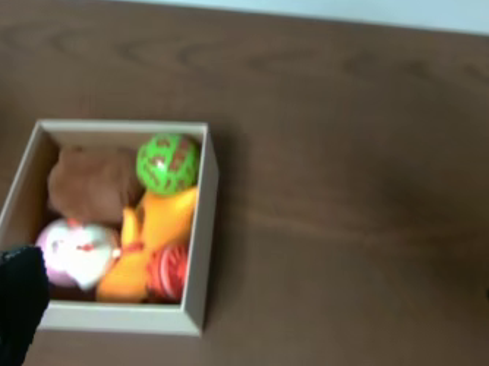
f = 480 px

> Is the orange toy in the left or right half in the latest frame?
left
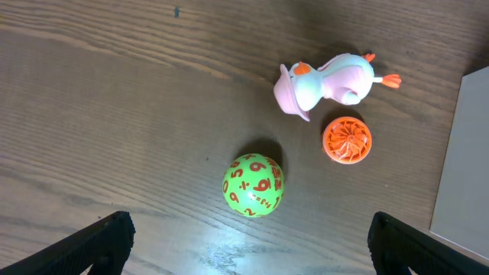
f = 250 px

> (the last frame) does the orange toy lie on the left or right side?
right
